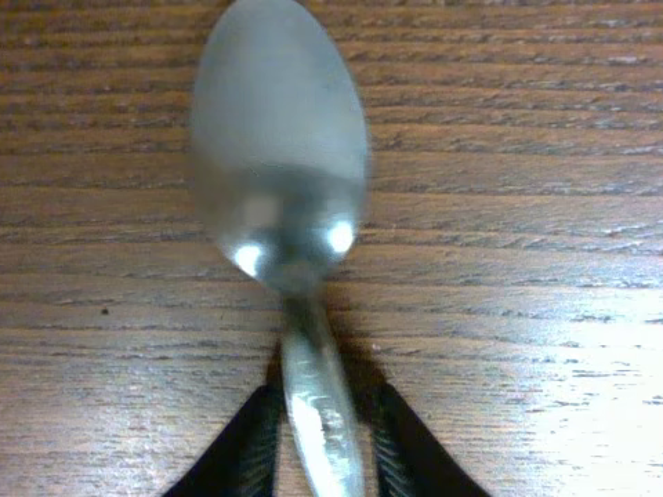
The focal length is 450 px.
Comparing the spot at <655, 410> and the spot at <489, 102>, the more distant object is the spot at <655, 410>.
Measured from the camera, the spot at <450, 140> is 0.077 m away.
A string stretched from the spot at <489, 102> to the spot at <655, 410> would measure 0.076 m.
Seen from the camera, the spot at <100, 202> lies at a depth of 0.083 m.
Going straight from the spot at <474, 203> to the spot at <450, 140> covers 0.012 m.
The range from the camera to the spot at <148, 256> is 0.086 m.
